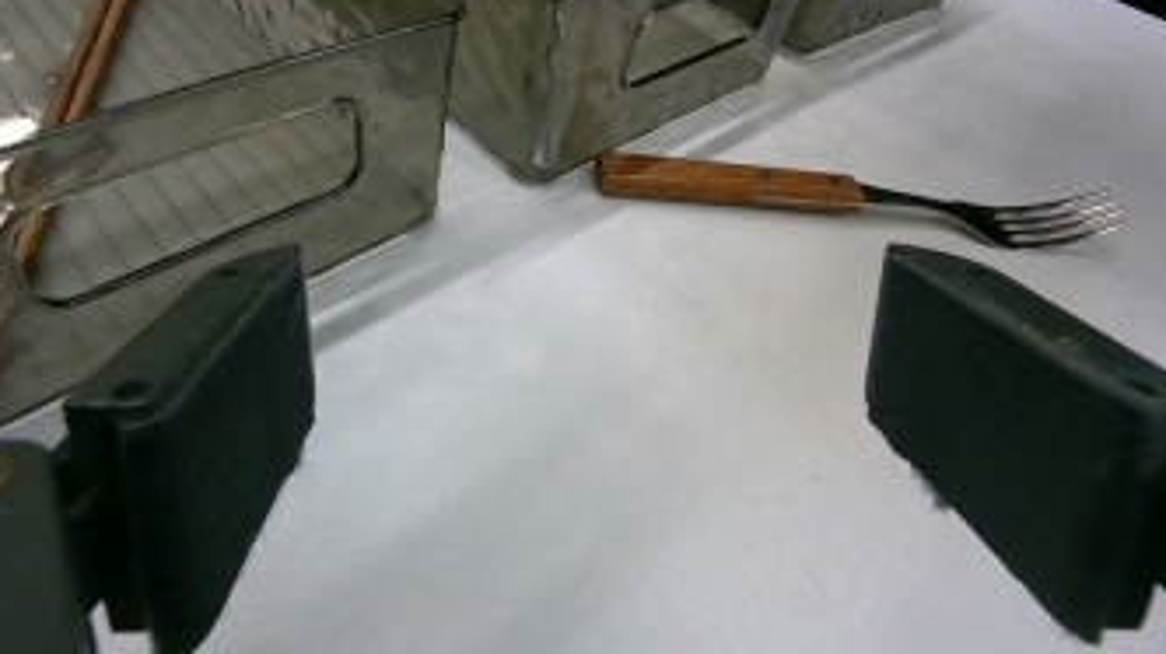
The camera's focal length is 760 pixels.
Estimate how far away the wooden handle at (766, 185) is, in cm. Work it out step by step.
True span ≈ 9.9 cm
Edge pixels: (596, 173), (861, 193)
Span in the image = sqrt((861 - 596)^2 + (193 - 173)^2) = 266 px
Distance = focal length * true span / span in the image = 760 * 9.9 / 266 = 28.3 cm
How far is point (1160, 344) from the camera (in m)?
0.26
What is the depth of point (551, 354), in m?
0.22
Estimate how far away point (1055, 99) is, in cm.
38.1
